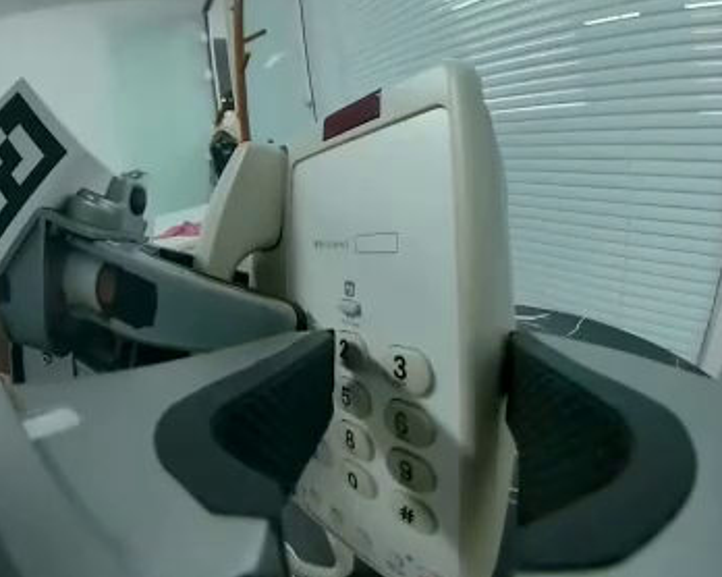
Comparing the point at 554,160 and the point at 366,239, the smaller distance from the camera belongs to the point at 366,239.
Comparing the point at 598,11 and the point at 154,167, the smaller distance from the camera belongs to the point at 598,11.
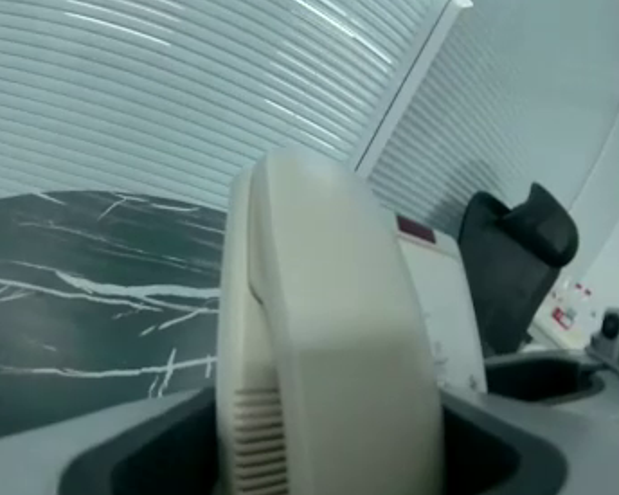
Comparing the point at 207,357 and the point at 468,99, the smaller distance from the camera belongs to the point at 207,357.
Comparing the point at 436,116 and the point at 213,108, the smaller distance from the camera belongs to the point at 213,108.
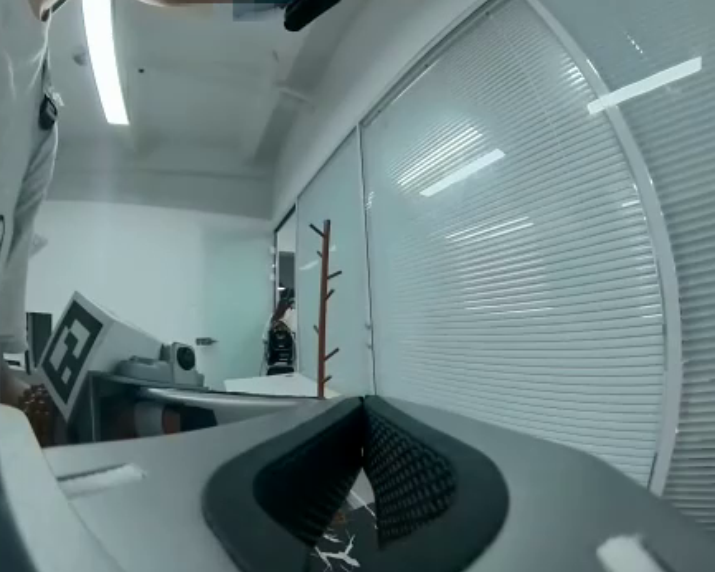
Comparing the point at 454,333 and the point at 558,308, the smaller distance from the camera belongs to the point at 558,308.
Comparing the point at 283,367 and the point at 479,384, the smaller distance from the camera belongs to the point at 479,384.
